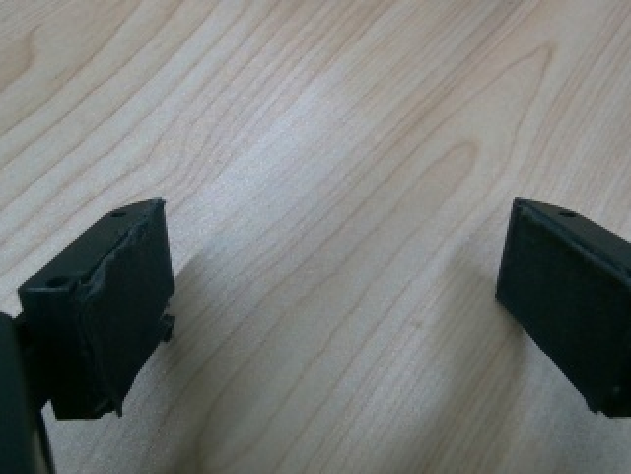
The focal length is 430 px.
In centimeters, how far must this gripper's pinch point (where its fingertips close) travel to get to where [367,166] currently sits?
2.2

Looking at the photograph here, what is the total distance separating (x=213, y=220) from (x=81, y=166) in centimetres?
4.0

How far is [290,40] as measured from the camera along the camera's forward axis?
0.441 feet

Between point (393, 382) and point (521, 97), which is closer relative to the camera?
point (393, 382)

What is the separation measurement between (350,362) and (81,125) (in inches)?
3.85

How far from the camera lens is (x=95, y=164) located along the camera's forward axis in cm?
11.4

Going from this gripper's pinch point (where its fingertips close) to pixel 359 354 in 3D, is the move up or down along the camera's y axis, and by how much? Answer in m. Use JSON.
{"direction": "down", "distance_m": 0.024}

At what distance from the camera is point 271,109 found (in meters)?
0.123

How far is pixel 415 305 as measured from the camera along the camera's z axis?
100 millimetres

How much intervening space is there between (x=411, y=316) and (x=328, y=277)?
0.021 m

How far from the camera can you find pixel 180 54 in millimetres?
131

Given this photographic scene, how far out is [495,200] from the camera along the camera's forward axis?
0.368ft

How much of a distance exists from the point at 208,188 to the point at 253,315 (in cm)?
3.6

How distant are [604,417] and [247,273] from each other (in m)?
0.083

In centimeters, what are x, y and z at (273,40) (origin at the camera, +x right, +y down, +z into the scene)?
(-1.3, -6.2, 13.4)

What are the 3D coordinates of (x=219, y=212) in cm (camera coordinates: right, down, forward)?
(-2.4, -0.6, 10.9)

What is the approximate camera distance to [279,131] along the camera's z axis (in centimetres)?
12.0

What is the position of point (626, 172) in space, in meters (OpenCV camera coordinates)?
(0.084, -0.017, 0.117)

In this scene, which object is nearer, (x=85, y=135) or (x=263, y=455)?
(x=263, y=455)

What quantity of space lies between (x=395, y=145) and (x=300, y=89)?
0.108 ft

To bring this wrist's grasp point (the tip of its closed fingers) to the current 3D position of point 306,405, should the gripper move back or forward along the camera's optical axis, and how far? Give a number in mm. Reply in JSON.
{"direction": "back", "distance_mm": 22}

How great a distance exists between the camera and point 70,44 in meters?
0.132

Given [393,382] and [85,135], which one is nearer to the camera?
[393,382]

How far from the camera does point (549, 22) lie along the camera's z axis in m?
0.141

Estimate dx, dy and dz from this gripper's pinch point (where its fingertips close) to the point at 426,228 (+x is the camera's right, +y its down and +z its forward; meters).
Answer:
(0.021, -0.004, -0.003)
